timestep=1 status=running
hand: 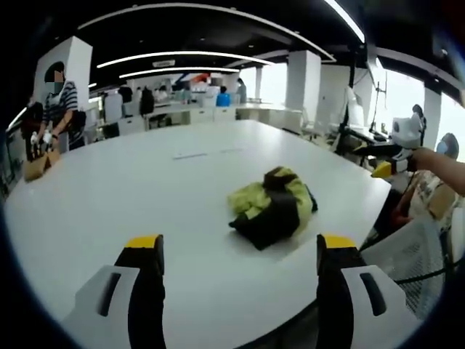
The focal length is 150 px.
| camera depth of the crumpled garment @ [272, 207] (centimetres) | 25.2 |
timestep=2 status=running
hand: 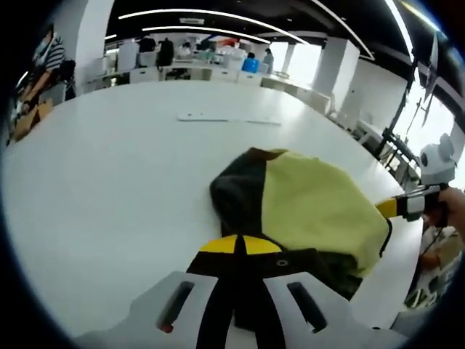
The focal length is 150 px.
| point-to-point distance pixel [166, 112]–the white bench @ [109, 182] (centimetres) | 25.6 |
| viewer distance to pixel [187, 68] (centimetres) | 170.8 |
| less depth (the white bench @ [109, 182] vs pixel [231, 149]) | white bench @ [109, 182] |
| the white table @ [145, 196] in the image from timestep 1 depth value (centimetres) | 34.0 |
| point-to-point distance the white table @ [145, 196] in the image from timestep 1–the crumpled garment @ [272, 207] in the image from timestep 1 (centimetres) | 30.9 |
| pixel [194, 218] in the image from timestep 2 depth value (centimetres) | 16.6 |
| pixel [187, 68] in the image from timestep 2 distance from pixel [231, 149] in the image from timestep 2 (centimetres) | 212.0 |
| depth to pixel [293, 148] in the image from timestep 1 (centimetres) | 71.1 |
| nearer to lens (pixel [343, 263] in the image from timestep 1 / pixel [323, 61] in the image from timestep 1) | pixel [343, 263] in the image from timestep 1 |
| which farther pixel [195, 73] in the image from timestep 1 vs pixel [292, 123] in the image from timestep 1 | pixel [195, 73] in the image from timestep 1 |
